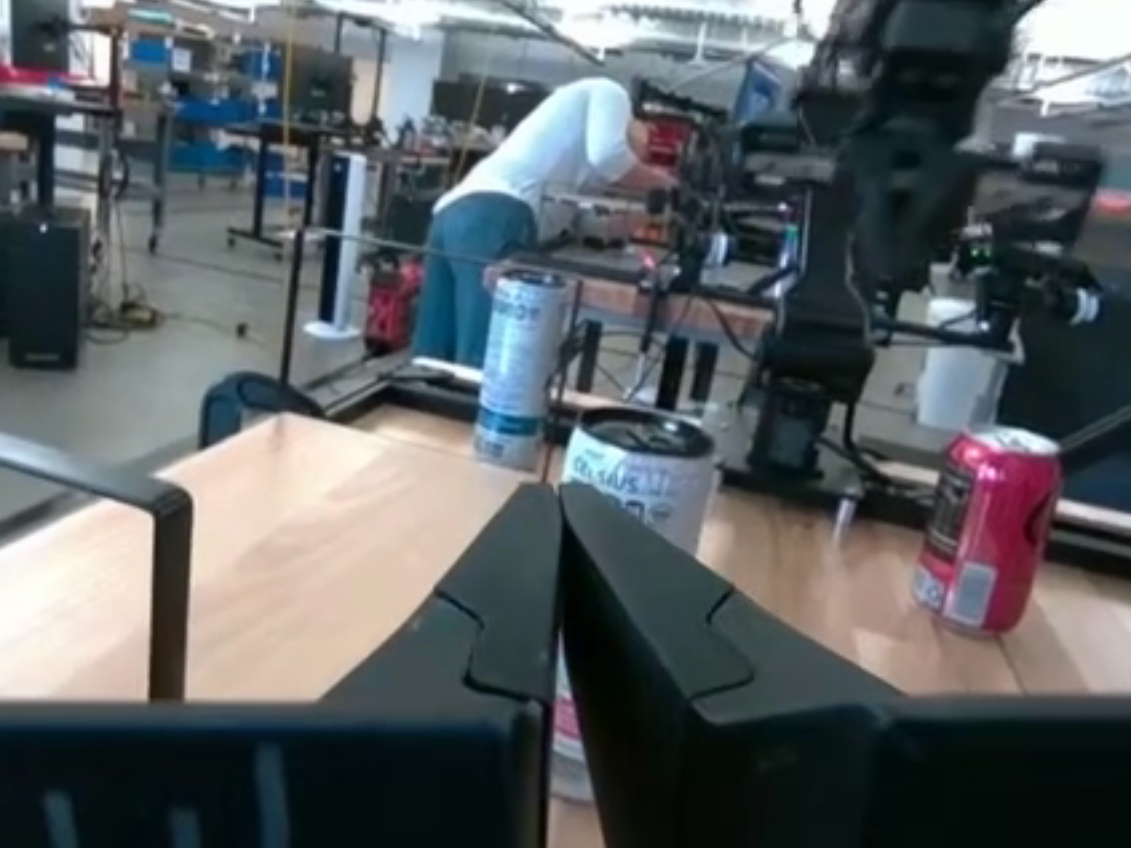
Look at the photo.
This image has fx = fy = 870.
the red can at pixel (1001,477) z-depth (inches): 20
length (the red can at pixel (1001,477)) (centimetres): 13
